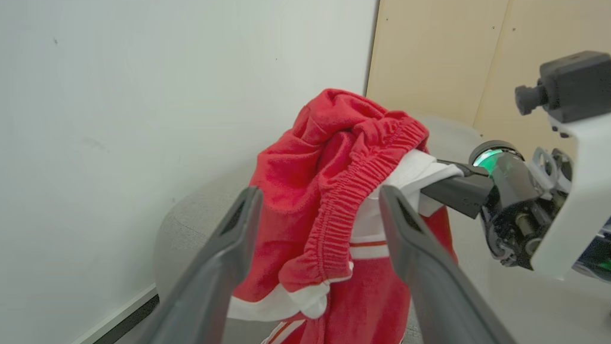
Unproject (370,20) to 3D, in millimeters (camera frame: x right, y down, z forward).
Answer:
(333, -777, 1471)

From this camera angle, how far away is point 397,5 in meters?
1.272

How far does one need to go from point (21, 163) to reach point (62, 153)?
0.184 ft

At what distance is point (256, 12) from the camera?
75.2 centimetres

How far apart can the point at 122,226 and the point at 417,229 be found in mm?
645

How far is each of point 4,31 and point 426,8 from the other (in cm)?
136.1

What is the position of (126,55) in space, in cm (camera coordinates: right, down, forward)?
(-31.2, -20.4, 50.7)

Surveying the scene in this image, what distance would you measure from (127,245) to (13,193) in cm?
23.5

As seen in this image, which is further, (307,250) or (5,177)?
(5,177)

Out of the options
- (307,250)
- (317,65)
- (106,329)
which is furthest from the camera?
(317,65)

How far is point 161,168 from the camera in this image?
24.95 inches

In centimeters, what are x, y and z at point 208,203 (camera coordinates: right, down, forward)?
(-18.1, 5.9, 54.9)

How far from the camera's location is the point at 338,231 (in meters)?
0.165

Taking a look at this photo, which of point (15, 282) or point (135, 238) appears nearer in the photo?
point (15, 282)

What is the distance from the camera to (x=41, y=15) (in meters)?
0.390

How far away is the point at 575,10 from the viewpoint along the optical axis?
1009mm

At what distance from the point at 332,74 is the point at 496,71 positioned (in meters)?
0.671

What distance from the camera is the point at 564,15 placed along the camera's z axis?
3.381 ft

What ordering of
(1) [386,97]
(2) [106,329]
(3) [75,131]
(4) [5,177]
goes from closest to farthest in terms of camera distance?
(4) [5,177] < (3) [75,131] < (2) [106,329] < (1) [386,97]

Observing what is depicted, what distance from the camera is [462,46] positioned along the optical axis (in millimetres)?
1179

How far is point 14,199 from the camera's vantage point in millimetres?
417

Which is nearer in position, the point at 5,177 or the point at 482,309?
the point at 482,309

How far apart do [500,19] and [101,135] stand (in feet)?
4.521
